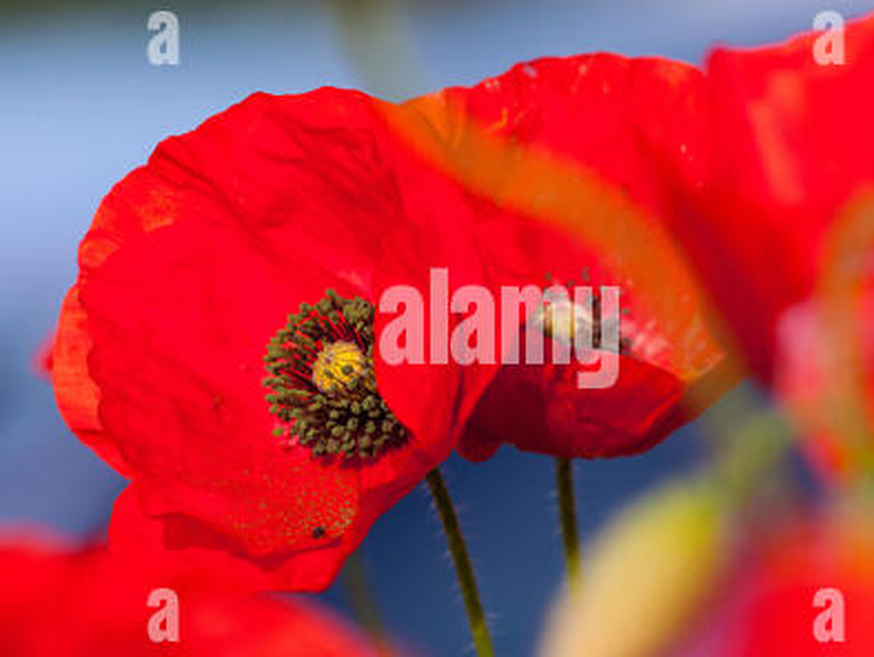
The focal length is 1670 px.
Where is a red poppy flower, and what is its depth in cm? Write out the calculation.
Pixel: (267, 334)
Opposite edges: (218, 560), (320, 89)
Size in the image = √((320 - 218)² + (560 - 89)²) = 482 px
True size ≈ 6.4 cm
Distance from the camera = focal length × true size / size in the image = 1670 × 6.4 / 482 = 22.2 cm
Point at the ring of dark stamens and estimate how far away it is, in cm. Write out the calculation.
Pixel: (333, 407)
Opposite edges: (307, 305), (351, 458)
Size in the image = √((351 - 307)² + (458 - 305)²) = 159 px
True size ≈ 2.2 cm
Distance from the camera = focal length × true size / size in the image = 1670 × 2.2 / 159 = 23.1 cm
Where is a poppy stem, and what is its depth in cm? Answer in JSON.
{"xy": [462, 567], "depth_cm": 21.8}
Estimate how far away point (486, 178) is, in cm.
21.5
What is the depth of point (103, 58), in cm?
25.9
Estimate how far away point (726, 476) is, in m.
0.23
